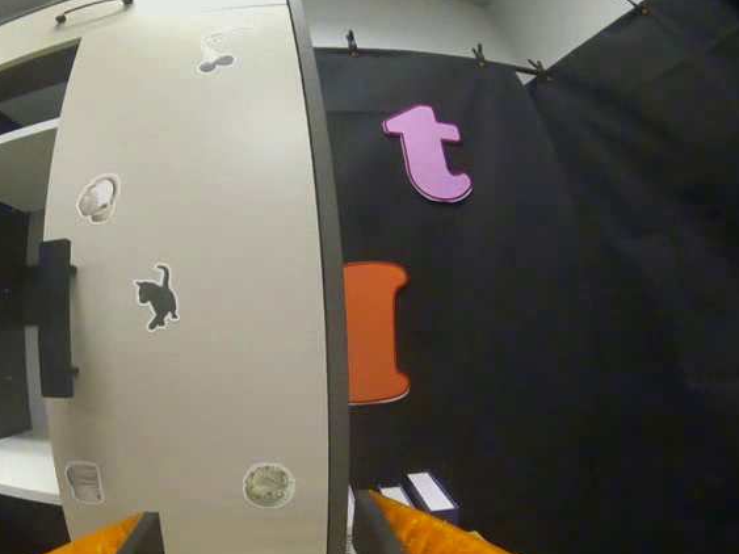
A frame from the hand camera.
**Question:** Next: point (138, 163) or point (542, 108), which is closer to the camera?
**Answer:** Point (138, 163).

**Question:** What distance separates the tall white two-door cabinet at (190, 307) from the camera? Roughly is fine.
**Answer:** 32 cm.

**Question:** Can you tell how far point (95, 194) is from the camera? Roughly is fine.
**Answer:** 32 cm.

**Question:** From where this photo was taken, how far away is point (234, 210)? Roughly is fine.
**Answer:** 34 cm.

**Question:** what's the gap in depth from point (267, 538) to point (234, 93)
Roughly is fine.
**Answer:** 6 cm.

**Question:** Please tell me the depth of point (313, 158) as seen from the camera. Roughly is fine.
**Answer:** 36 cm.

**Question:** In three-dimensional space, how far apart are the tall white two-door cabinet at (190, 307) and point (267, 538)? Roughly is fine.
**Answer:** 25 cm.

